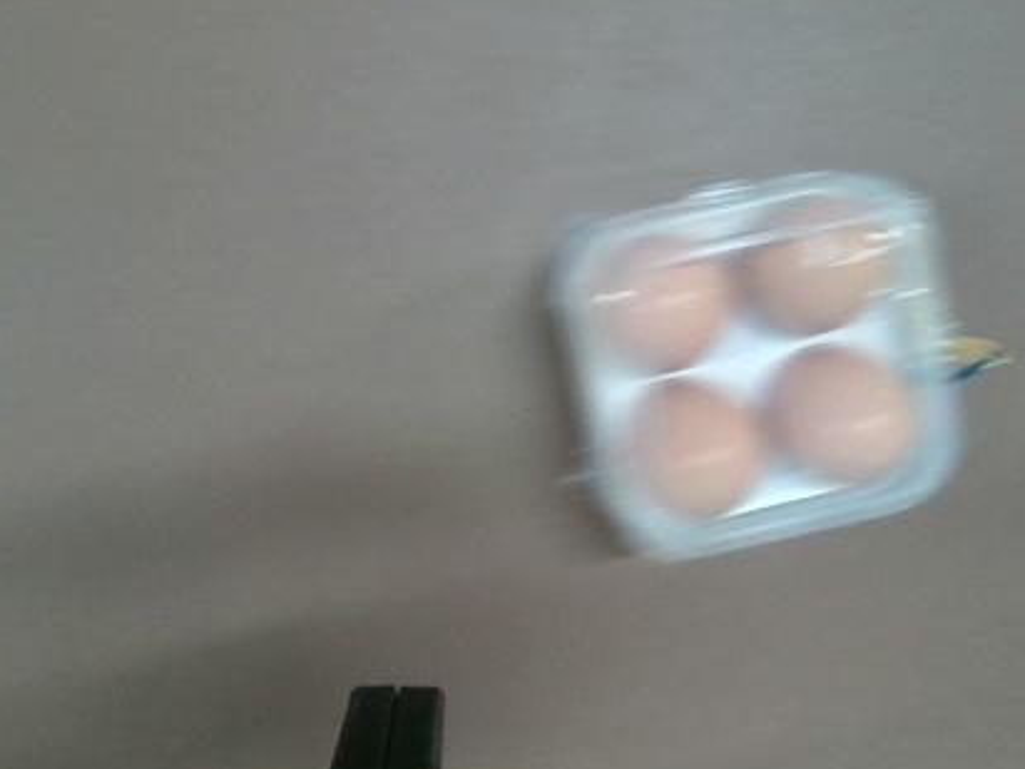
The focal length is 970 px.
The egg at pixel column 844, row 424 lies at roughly 269 millimeters from the camera.
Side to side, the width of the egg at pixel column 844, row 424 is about 43 millimeters.
